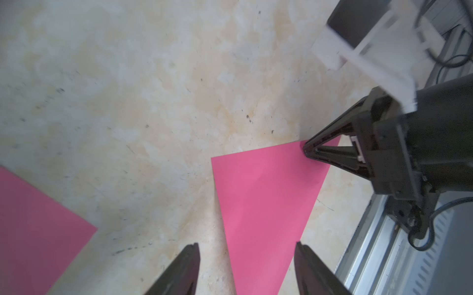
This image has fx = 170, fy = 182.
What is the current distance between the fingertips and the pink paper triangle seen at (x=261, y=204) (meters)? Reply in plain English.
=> Measured at the fingertips, my distance to the pink paper triangle seen at (x=261, y=204) is 0.104 m.
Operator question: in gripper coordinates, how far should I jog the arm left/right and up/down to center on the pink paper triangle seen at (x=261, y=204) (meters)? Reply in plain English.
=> The sideways and vertical offset from the gripper's axis to the pink paper triangle seen at (x=261, y=204) is 0.025 m to the right and 0.051 m down.
